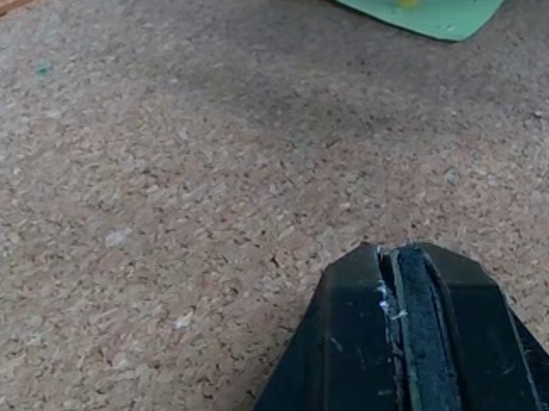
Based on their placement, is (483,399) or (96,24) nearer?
(483,399)

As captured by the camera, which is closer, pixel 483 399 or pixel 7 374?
pixel 483 399

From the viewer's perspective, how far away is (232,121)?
15.3cm

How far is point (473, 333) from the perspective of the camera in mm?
71

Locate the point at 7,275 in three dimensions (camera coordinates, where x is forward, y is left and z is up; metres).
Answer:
(0.121, 0.047, -0.012)

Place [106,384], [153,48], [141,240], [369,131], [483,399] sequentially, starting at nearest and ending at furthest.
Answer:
[483,399] < [106,384] < [141,240] < [369,131] < [153,48]

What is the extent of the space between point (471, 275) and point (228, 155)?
72 millimetres

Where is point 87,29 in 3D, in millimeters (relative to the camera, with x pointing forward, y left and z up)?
(186, 50, 47)

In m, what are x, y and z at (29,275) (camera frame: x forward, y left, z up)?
(0.121, 0.043, -0.012)

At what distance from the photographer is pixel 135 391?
0.103 meters

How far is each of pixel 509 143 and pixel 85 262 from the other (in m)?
0.091

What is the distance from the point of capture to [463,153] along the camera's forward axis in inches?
5.62

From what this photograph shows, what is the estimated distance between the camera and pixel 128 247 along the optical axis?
0.125 metres

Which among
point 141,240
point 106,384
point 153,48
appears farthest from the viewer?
point 153,48

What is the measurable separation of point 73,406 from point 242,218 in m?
0.046

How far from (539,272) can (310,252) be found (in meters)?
0.042

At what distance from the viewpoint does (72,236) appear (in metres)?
0.128

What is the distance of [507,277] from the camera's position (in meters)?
0.117

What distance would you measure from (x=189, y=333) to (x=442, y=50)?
0.350 feet

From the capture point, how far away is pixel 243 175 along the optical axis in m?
0.139

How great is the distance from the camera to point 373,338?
0.232ft

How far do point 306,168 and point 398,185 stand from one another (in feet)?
0.064

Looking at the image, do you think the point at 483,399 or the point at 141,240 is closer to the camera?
the point at 483,399
